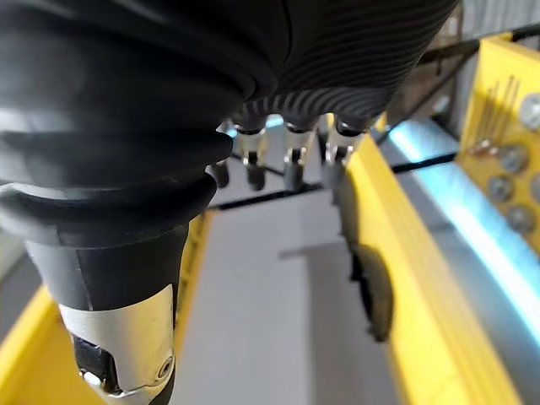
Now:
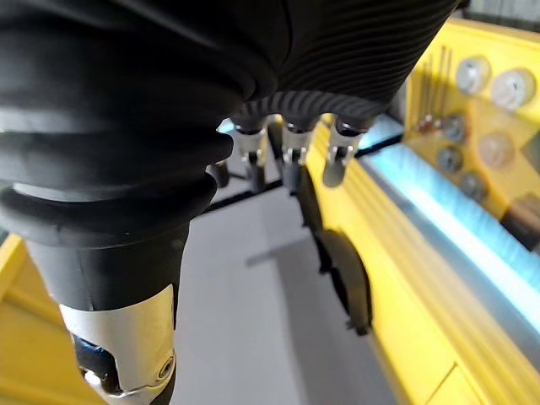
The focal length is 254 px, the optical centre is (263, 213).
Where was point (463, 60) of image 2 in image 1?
[529, 94]
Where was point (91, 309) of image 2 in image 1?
on the gripper
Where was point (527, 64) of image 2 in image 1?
out of view
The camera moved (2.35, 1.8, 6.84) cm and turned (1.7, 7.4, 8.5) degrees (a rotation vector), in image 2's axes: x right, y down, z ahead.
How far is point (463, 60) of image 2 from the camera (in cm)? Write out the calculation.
Match in image 1: (529, 94)
Lens distortion: too large to triangulate
Estimated depth ≈ 61.0 cm
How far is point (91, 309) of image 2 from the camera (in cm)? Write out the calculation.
Match in image 1: it moves with the camera, so can't triangulate
Estimated depth ≈ 8.1 cm
